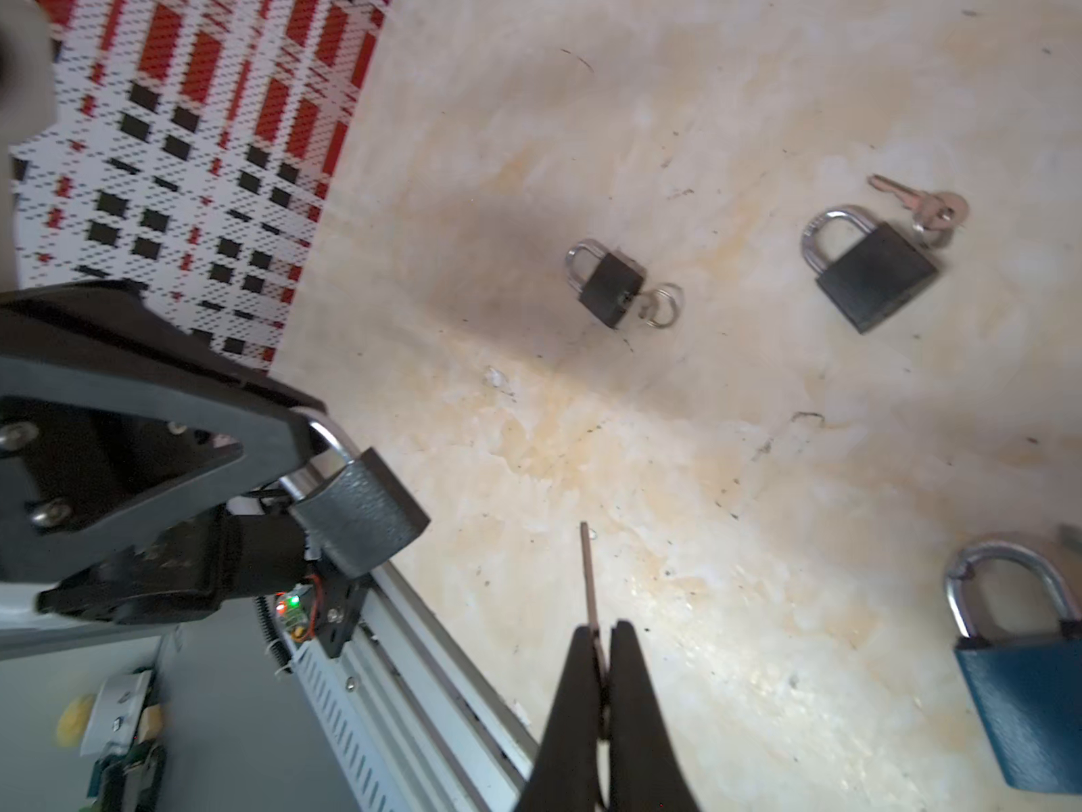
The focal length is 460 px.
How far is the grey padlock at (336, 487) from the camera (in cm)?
13.0
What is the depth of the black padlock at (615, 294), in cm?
23.7
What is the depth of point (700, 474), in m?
0.215
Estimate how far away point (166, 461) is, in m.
0.148
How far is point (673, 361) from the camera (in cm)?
23.4
